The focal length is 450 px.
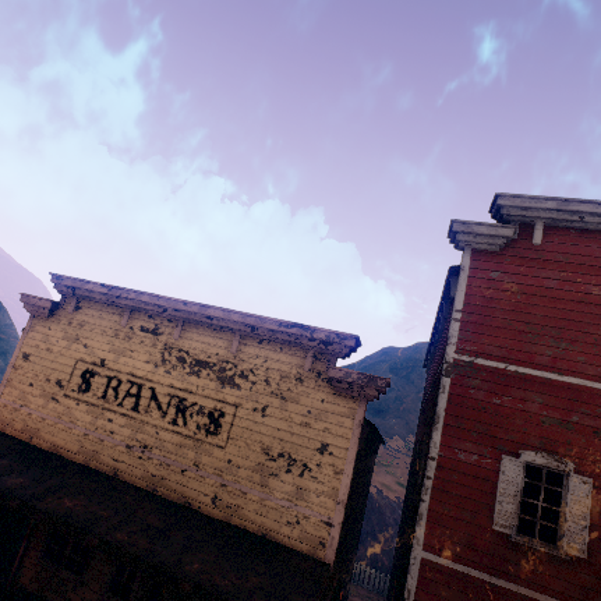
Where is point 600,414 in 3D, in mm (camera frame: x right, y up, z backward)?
(5657, -2203, -9377)

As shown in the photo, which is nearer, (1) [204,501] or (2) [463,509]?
(2) [463,509]

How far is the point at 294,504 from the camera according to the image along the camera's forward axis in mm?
9667

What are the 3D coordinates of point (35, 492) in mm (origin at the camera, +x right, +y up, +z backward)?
(-5593, -4064, -8797)

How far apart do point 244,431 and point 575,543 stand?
654 centimetres

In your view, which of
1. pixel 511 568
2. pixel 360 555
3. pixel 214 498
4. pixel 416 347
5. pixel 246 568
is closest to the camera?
pixel 246 568

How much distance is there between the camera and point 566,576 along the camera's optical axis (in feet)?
28.3

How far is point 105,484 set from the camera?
10.0 meters

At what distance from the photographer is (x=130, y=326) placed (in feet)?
38.8

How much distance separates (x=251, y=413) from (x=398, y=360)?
2068 inches

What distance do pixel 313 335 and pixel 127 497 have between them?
5582 mm

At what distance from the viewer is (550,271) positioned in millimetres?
10449

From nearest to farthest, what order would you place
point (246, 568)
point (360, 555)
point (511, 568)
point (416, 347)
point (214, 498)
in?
point (246, 568) < point (511, 568) < point (214, 498) < point (360, 555) < point (416, 347)

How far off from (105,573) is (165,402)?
4.03 metres

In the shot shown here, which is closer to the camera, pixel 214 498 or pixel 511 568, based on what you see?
pixel 511 568

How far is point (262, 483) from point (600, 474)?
6463mm

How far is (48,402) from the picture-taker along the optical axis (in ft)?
38.0

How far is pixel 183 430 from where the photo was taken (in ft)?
34.9

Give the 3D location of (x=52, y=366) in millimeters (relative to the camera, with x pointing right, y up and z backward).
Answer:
(-7087, -1884, -11918)

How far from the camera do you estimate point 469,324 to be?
10388 mm

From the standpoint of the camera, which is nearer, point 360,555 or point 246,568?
point 246,568

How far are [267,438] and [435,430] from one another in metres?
3.63

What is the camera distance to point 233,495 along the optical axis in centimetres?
994
